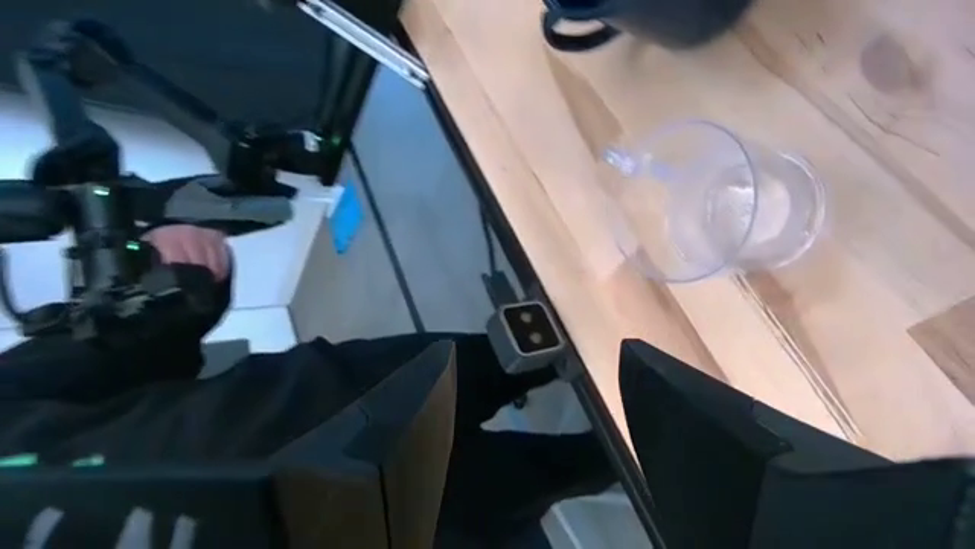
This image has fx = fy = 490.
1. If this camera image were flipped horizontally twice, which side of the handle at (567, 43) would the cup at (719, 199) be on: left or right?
right
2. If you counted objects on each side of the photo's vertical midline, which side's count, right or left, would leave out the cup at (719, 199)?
left
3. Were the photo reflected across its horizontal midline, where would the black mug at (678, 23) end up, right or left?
right
